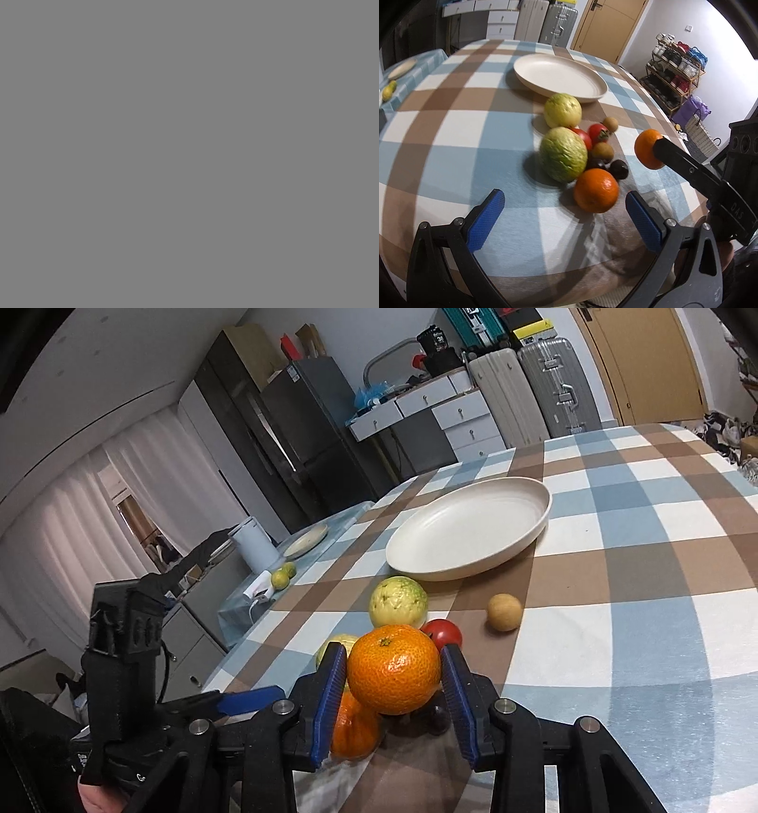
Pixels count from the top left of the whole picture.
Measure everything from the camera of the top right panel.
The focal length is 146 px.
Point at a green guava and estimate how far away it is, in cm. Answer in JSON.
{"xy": [562, 156], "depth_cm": 15.2}
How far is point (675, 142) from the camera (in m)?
0.39
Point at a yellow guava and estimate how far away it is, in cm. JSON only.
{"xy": [563, 110], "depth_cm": 20.2}
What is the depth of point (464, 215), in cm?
12.1
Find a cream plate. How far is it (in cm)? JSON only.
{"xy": [559, 77], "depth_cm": 36.5}
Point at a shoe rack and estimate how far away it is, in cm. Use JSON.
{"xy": [677, 66], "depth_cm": 129.0}
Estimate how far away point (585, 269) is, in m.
0.12
